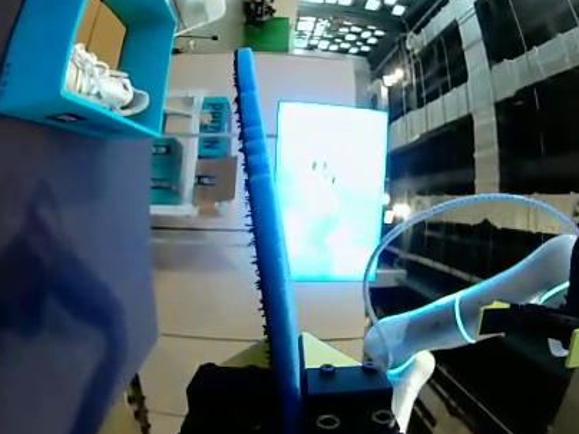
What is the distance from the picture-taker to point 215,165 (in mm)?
1767

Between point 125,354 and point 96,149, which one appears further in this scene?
point 125,354

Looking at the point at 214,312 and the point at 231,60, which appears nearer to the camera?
the point at 214,312

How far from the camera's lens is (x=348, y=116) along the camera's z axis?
5.432 ft

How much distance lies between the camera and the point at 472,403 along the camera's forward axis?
3.666 metres

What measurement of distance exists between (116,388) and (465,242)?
5340mm

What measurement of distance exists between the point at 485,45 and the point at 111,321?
18.951 ft

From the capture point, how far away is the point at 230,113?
1890 mm

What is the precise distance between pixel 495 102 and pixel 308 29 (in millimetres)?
4590

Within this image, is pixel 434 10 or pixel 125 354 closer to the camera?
pixel 125 354

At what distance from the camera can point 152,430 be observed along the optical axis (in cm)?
204.2

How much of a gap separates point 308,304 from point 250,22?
6.051 meters

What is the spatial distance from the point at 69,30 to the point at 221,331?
2.148 meters

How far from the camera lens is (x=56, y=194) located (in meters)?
0.420

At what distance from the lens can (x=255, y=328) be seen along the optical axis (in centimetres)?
209.6

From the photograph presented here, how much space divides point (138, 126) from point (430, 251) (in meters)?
5.969

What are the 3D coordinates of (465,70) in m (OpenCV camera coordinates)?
(3.158, -2.649, 4.341)

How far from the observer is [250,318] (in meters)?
2.103

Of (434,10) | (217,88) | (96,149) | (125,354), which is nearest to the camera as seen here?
(96,149)

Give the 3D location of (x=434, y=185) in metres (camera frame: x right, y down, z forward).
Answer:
(2.782, -0.608, 5.318)

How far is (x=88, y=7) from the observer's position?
0.382 metres

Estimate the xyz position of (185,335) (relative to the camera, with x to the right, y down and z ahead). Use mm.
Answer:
(-785, 895, 2070)

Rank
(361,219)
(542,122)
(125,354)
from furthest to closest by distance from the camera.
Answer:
(542,122)
(361,219)
(125,354)
